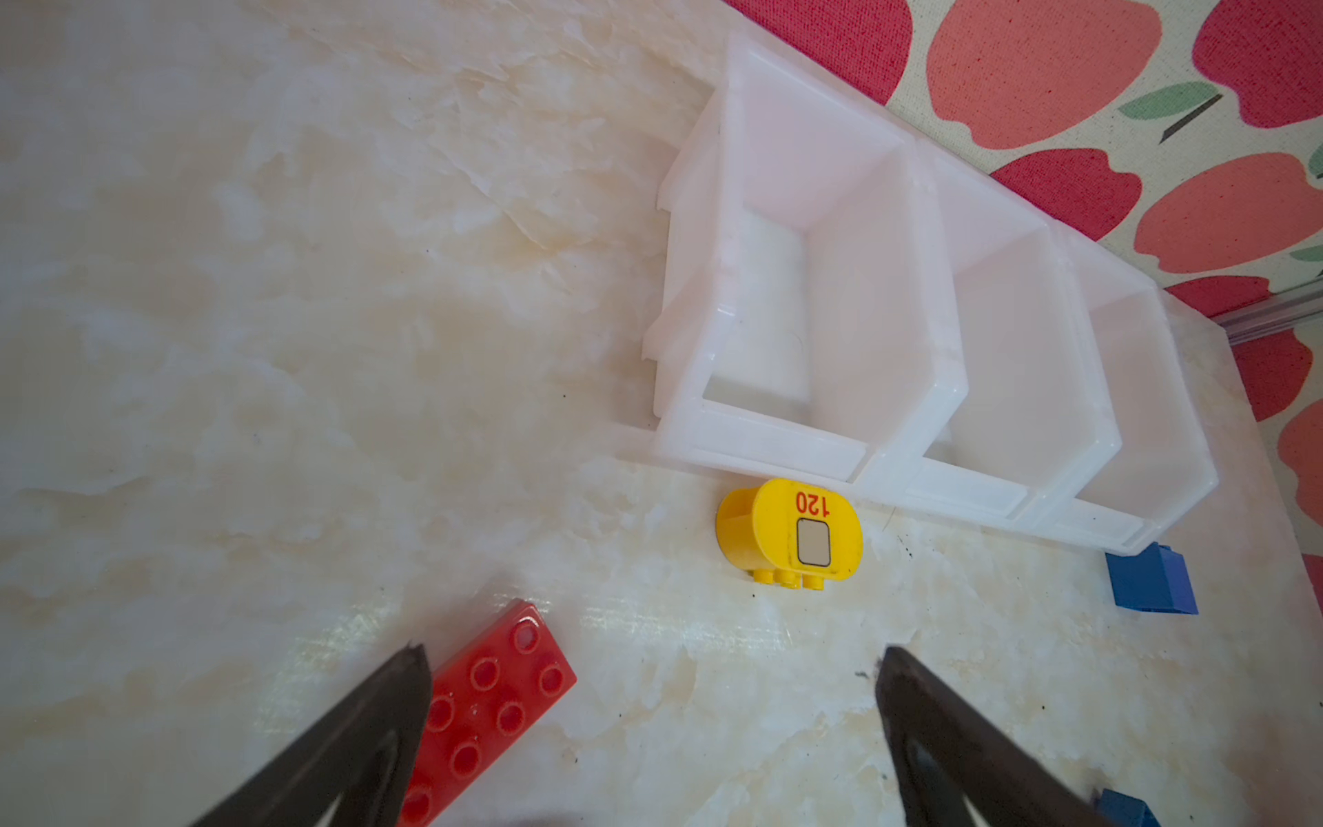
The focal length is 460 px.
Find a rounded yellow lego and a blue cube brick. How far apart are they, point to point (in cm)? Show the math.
Rounded yellow lego: pixel (787, 526), depth ≈ 20.8 cm
Blue cube brick: pixel (1151, 578), depth ≈ 32.9 cm
Gap in the image plane ≈ 30.1 cm
Depth gap = 32.9 − 20.8 = 12.1 cm
Total distance = √(gap in the image plane² + depth gap²) = √(30.1² + 12.1²) = 32.4 cm
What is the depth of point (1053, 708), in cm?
28.7
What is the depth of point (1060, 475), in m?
0.257
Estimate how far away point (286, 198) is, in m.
0.192
